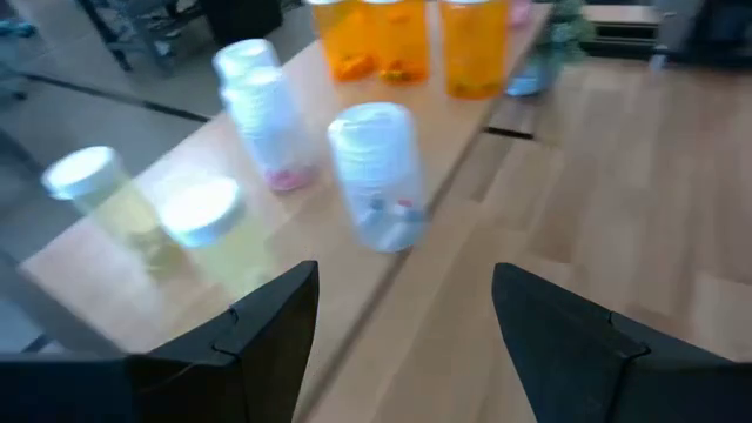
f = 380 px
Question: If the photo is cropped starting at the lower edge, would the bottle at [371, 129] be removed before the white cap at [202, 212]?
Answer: no

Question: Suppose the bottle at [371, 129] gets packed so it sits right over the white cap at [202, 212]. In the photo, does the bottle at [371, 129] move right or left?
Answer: left

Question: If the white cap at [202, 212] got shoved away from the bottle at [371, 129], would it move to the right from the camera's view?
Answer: no

